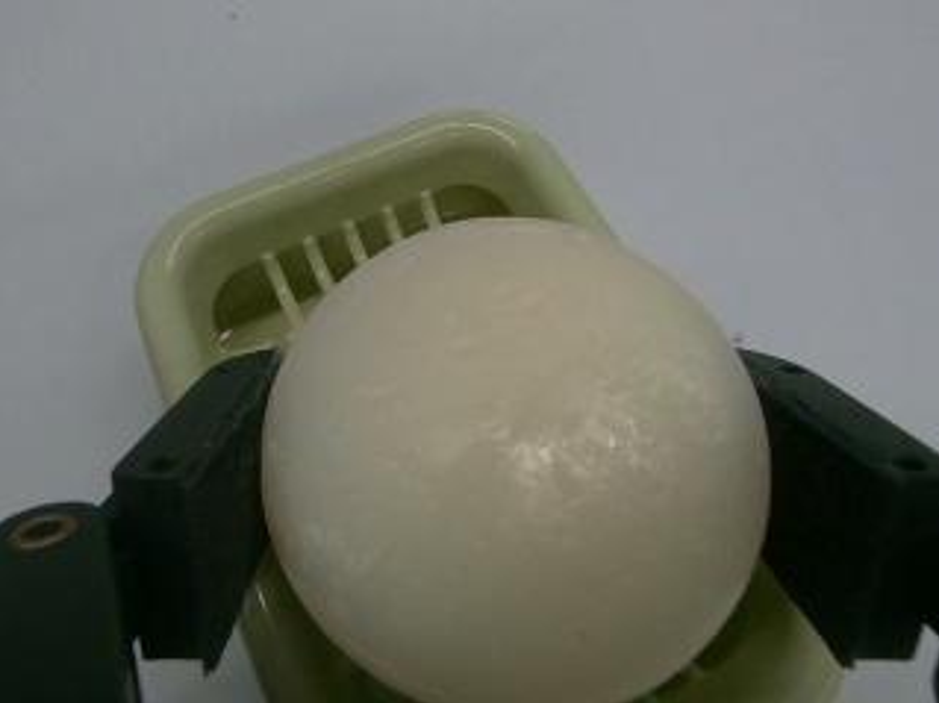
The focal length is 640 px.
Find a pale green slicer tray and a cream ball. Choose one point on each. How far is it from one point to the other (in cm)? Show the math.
Pale green slicer tray: at (257, 248), depth ≈ 12.7 cm
Cream ball: at (516, 463), depth ≈ 6.9 cm
Difference across the image ≈ 5.5 cm
Depth difference = 12.7 - 6.9 = 5.8 cm
Distance = √(difference across the image² + depth difference²) = √(5.5² + 5.8²) = 8.0 cm
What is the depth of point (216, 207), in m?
0.12
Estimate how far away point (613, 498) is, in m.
0.07
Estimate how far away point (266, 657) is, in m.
0.09
